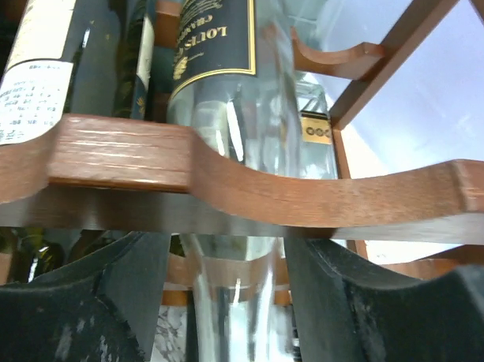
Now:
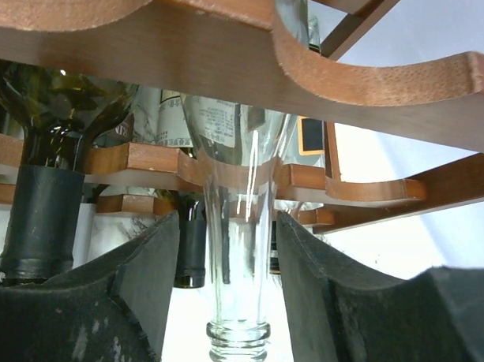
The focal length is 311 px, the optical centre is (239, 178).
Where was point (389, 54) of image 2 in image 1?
[405, 109]
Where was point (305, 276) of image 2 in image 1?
on the gripper
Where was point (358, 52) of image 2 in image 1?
[373, 109]
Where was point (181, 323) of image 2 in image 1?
out of view
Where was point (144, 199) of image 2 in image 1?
hidden
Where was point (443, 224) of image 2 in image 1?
out of view
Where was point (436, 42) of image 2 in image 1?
[453, 94]
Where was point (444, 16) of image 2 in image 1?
[457, 69]
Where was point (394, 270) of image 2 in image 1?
hidden
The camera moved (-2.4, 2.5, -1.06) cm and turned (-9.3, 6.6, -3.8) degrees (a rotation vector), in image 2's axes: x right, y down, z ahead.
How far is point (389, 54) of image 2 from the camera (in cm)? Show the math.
Same point in image 1: (405, 109)
Lens distortion: small
Corrected for the turn = (405, 109) rotated by (9.3, -6.6, 3.8) degrees = (374, 69)
Disparity in x = 374 - 389 = -15 px
Pixels from centre = 374 - 239 = 135 px
Depth = (focal length · move right - pixels from centre · move ahead) / disparity = (311 · (-2.4) - 135 · (-1.06)) / (-15) = (-746.4 - (-143.1)) / (-15) = -603.3 / (-15) = 40.2 cm
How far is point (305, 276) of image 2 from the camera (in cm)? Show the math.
Same point in image 1: it moves with the camera, so can't triangulate
Depth ≈ 8.0 cm
